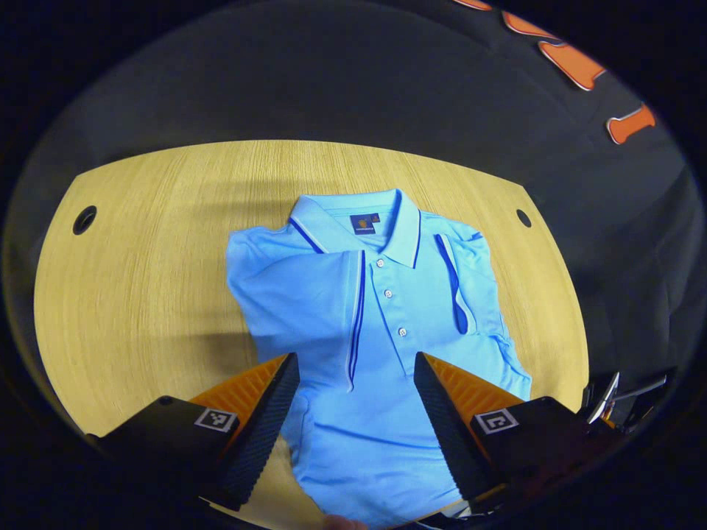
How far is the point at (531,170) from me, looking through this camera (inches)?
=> around 16.5 inches
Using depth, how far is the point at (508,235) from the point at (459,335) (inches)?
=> around 10.7 inches
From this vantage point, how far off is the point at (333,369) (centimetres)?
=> around 19.4 centimetres
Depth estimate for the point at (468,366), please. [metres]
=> around 0.240 metres
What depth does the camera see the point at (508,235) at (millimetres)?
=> around 388 millimetres
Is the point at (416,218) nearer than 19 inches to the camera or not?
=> yes
